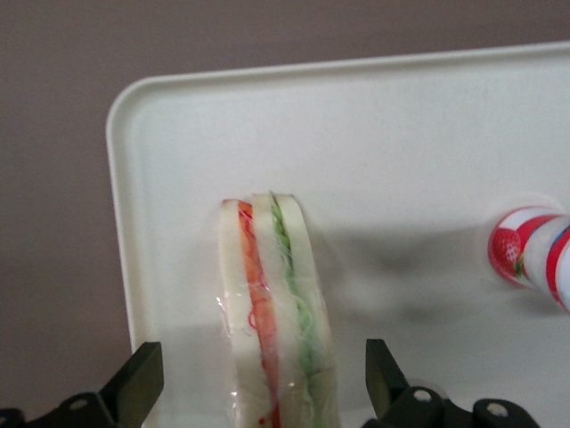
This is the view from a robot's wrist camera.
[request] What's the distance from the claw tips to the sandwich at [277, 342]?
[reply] 17 millimetres.
